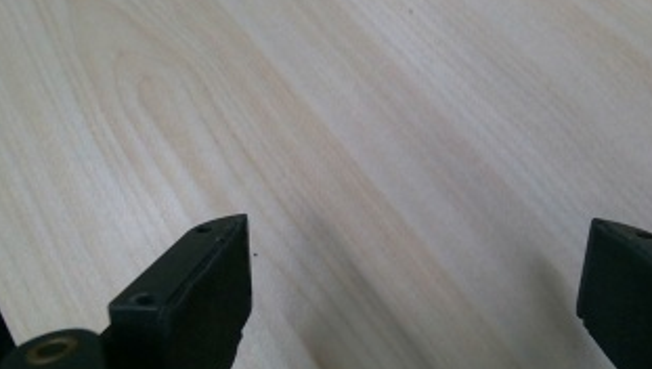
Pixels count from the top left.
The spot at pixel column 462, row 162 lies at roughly 123 mm from the camera.
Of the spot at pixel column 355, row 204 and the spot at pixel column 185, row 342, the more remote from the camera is the spot at pixel column 355, row 204.
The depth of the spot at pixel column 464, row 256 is 116 mm.
